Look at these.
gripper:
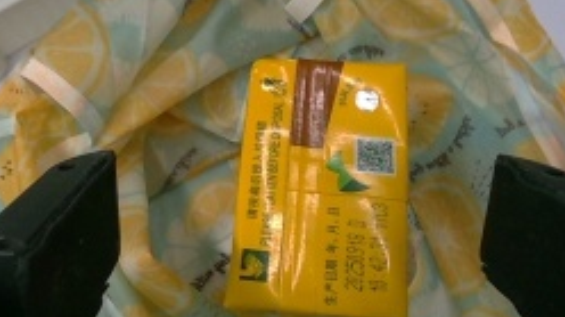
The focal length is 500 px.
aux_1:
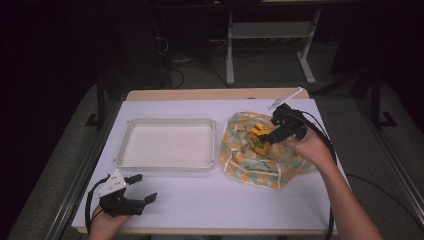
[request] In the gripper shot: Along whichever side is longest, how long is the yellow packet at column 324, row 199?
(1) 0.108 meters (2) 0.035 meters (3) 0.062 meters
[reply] (3)
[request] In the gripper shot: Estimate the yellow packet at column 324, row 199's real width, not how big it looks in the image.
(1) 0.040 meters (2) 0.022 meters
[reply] (1)
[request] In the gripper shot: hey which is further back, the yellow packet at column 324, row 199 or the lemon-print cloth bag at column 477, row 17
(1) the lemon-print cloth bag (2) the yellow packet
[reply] (1)
